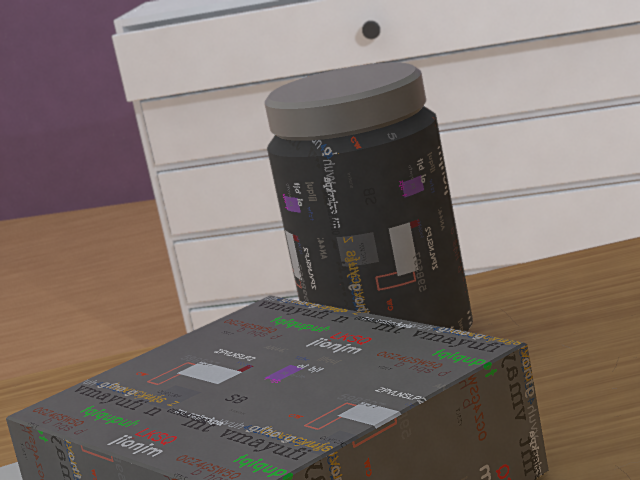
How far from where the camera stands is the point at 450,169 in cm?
235.6

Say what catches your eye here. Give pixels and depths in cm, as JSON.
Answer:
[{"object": "jar", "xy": [367, 195], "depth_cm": 58.0}]

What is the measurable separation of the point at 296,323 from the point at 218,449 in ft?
0.328

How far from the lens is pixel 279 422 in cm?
46.1

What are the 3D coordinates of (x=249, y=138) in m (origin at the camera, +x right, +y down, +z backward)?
(-0.109, -0.157, -2.405)

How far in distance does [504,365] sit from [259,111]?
1931 mm

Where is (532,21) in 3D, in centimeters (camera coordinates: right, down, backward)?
(30.2, -31.0, -220.4)

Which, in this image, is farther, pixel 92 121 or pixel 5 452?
pixel 92 121

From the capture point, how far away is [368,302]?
0.593m

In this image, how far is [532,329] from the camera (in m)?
0.620

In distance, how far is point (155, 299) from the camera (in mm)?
3016

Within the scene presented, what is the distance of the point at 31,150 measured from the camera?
150.71 inches

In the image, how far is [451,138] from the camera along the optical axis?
2.340 meters

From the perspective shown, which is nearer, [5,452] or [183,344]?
[183,344]

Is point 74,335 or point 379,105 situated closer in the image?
point 379,105

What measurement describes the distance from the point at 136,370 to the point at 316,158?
10.9 centimetres

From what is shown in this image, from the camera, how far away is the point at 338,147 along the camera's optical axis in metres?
0.578

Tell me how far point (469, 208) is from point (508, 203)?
0.197ft
